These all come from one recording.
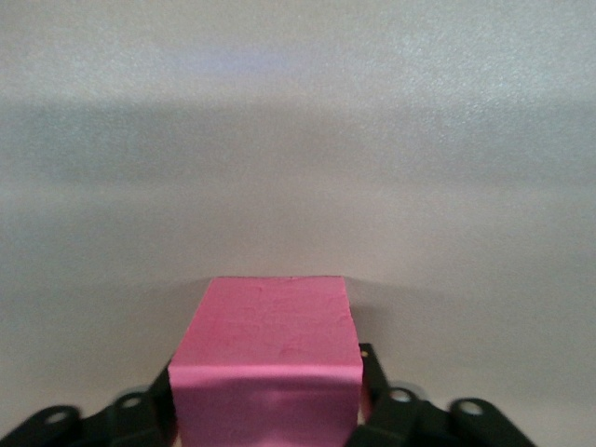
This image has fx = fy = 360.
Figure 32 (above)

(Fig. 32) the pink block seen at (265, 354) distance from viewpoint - 114 mm
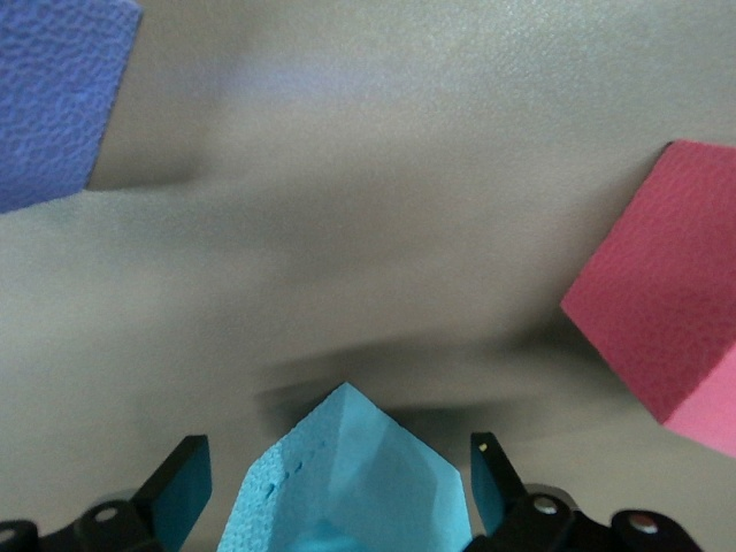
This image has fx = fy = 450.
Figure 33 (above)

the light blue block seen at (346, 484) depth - 114 mm
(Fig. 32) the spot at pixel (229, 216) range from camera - 154 mm
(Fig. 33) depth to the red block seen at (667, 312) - 103 mm
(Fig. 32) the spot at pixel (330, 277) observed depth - 161 mm
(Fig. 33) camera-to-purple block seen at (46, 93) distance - 105 mm
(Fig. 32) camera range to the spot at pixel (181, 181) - 150 mm
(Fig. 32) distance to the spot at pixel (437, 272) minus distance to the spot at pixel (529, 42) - 29 mm
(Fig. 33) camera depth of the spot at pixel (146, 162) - 134 mm
